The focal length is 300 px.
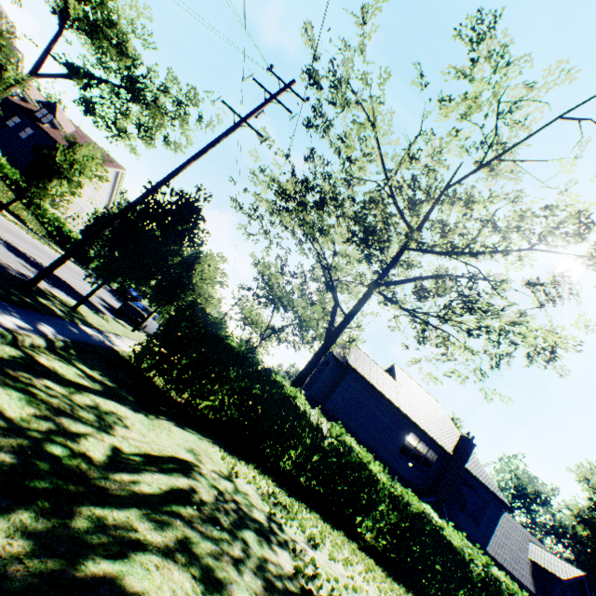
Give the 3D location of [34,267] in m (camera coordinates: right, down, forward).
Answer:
(-11.33, -1.30, 12.84)

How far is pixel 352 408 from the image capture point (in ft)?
69.8

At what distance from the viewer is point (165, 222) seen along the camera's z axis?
37.8ft

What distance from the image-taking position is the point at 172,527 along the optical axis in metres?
3.51

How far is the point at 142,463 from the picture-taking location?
15.9 ft

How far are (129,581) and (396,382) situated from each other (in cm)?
2496

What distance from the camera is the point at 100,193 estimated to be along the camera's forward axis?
41938 millimetres

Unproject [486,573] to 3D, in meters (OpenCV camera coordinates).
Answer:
(7.09, 10.35, 11.21)

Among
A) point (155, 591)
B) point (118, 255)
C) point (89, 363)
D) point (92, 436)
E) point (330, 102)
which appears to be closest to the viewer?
point (155, 591)

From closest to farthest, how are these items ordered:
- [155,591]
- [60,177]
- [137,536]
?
[155,591] < [137,536] < [60,177]

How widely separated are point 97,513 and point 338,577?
456 cm

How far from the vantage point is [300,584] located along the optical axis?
438 cm

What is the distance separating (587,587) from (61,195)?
4617 centimetres

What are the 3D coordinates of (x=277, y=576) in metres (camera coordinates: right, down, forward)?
(-0.28, 3.86, 4.13)

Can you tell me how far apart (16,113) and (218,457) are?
5011 cm

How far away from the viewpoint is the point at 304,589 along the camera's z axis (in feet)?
13.6

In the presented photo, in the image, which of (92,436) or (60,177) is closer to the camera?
(92,436)

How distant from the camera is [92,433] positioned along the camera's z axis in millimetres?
4789

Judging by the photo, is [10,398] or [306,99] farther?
[306,99]

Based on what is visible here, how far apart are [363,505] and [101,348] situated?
34.9 ft

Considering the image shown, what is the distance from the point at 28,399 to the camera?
4398 mm

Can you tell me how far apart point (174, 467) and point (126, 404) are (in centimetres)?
268

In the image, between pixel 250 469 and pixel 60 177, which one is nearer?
pixel 250 469
